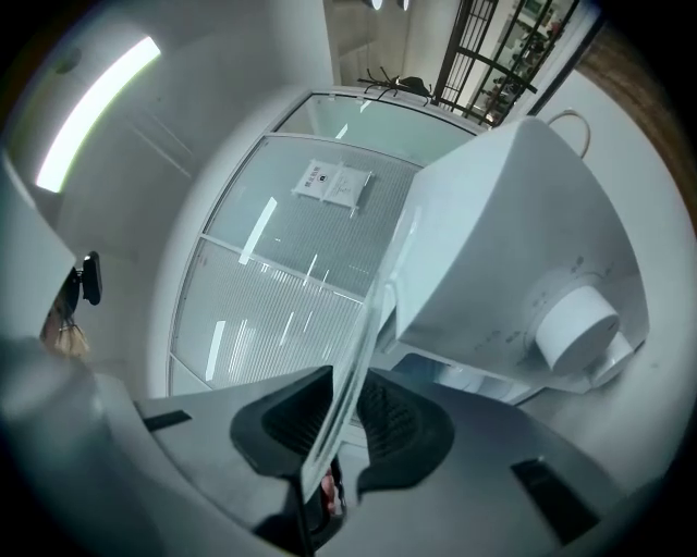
From the camera, how far is point [333, 185]?

1.000 m.

Not the pixel distance, the real one: how far is point [333, 185] from point [283, 249]?

0.543 m.

What's the depth of point [283, 249] in this frame?

0.991 m.

please estimate depth for point [277, 330]

0.946 m.

Find the distance between point [359, 254] and point [322, 325].

0.474 m.

What's the distance from my viewpoint to point [322, 325]?

0.933 m.

What's the camera's distance to point [222, 339]?

0.963 m.

